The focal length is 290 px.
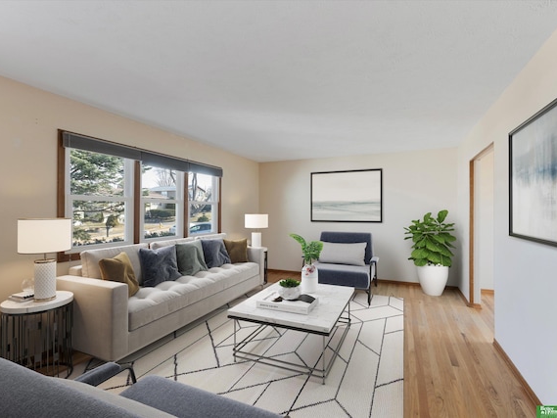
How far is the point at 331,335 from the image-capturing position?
10.0 ft

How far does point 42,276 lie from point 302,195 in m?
4.51

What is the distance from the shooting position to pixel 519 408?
1.98 meters

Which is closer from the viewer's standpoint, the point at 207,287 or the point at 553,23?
the point at 553,23

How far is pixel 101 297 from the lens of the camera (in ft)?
7.61

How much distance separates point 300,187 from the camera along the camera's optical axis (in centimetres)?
602

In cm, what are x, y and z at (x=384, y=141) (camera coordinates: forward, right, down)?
(447, 161, -103)

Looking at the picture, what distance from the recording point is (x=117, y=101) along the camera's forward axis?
2887mm

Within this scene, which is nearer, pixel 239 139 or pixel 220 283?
pixel 220 283

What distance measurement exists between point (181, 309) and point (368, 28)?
112 inches

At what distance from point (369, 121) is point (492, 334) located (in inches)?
105

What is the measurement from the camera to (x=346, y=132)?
3999 millimetres

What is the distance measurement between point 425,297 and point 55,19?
5.09m

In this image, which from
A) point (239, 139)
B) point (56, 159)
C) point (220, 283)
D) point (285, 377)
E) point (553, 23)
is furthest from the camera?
point (239, 139)

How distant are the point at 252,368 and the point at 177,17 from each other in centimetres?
257

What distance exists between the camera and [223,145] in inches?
188

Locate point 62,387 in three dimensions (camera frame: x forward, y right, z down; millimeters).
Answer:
(699, -532, 438)

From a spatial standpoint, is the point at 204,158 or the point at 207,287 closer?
the point at 207,287

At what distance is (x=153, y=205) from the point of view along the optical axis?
155 inches

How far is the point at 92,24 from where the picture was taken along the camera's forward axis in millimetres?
1695

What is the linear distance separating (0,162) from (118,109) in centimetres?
118

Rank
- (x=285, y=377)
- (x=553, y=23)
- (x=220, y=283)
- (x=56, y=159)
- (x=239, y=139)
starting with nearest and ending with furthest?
(x=553, y=23) < (x=285, y=377) < (x=56, y=159) < (x=220, y=283) < (x=239, y=139)

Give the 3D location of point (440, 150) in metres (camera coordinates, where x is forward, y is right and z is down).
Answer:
(4.99, 2.73, -0.99)
